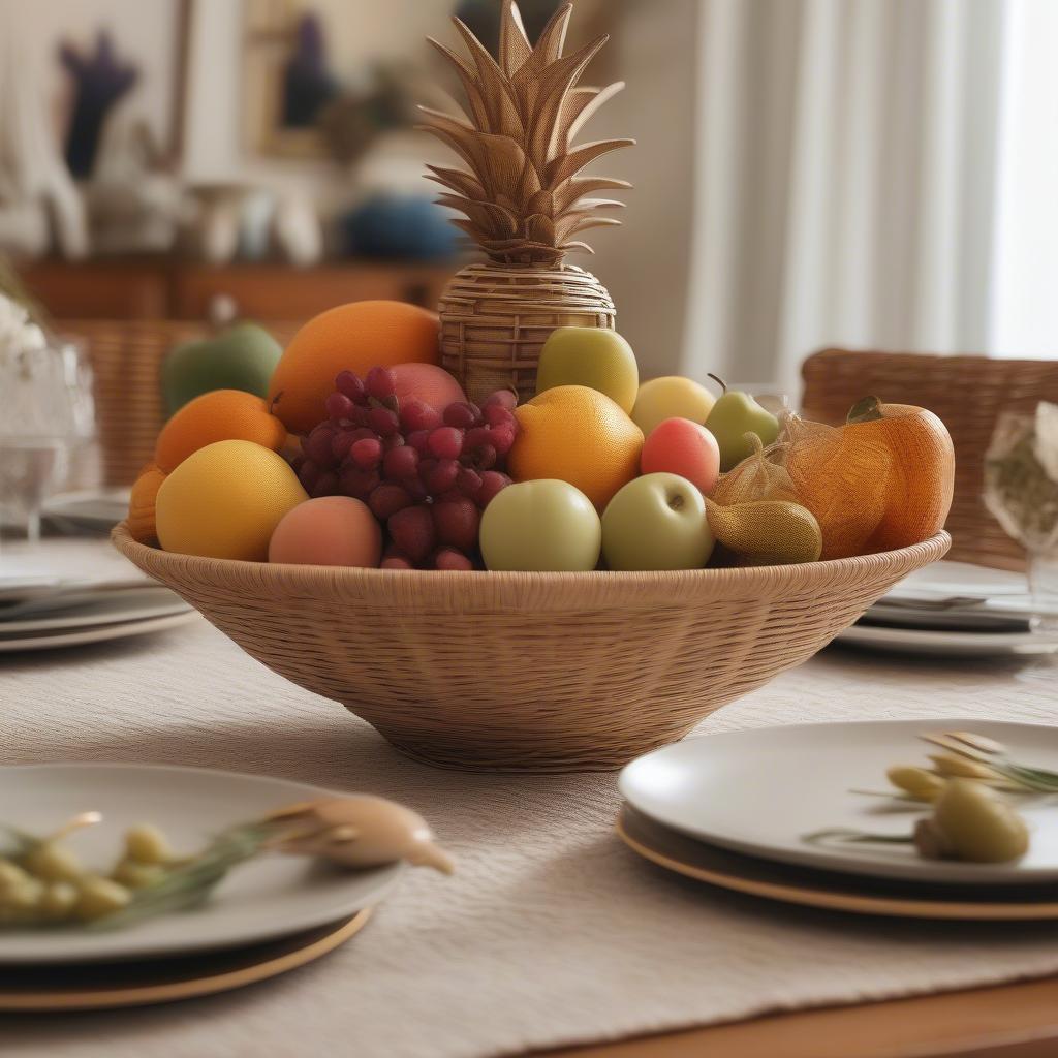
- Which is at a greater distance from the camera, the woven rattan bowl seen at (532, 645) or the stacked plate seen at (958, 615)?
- the stacked plate
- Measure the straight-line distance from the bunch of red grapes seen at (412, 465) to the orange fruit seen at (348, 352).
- 0.18 m
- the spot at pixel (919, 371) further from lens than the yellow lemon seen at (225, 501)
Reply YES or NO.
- YES
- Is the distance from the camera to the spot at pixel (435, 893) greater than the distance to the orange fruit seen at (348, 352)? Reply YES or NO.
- NO
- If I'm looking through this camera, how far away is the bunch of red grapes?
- 1.24 m
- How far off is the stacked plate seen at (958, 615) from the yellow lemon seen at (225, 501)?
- 0.57 m
